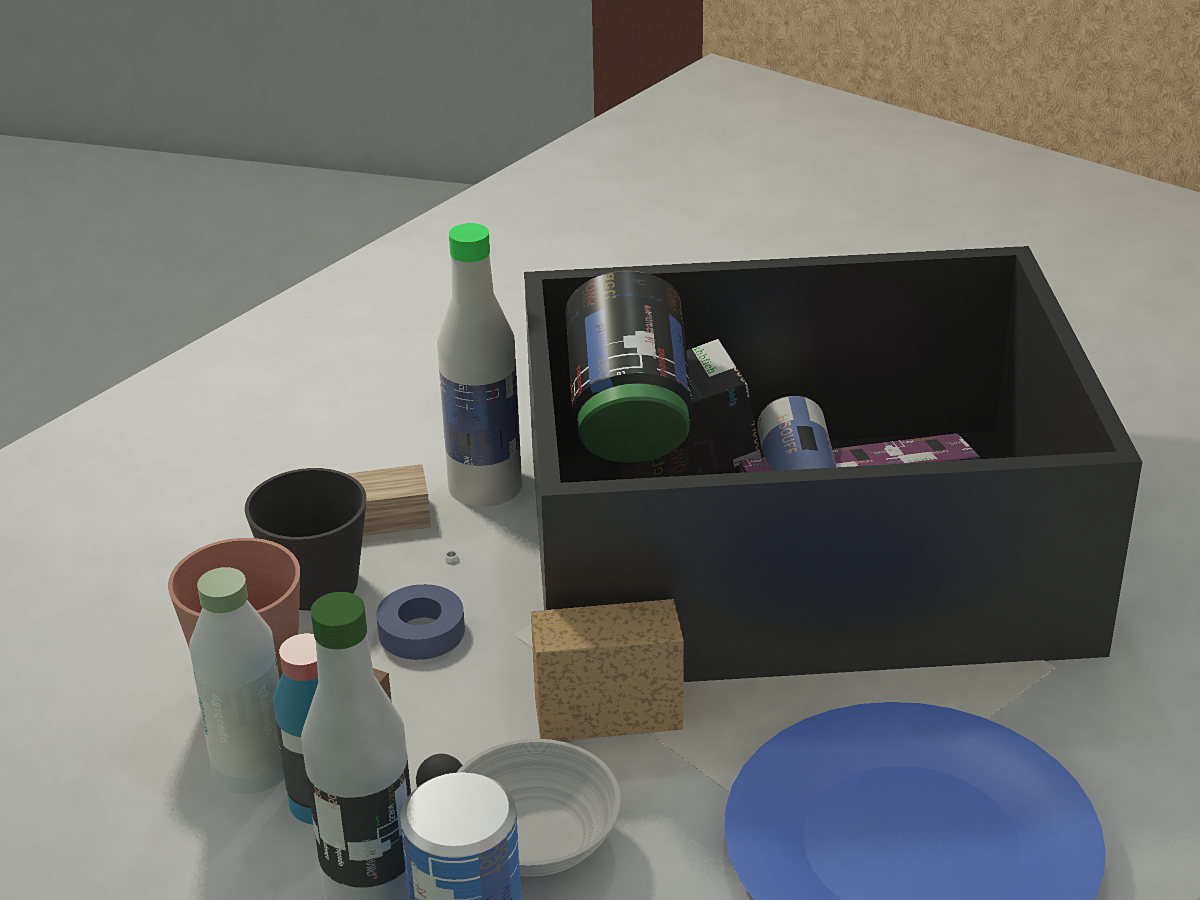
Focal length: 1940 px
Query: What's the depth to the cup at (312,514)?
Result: About 4.8 feet
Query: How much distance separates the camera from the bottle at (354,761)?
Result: About 3.6 feet
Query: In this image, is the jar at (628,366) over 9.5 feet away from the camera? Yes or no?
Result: No
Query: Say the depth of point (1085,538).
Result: About 4.3 feet
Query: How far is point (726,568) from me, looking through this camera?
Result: About 4.3 feet
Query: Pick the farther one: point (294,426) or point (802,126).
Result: Point (802,126)
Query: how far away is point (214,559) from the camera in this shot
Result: About 4.4 feet
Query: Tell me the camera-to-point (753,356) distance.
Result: About 5.1 feet
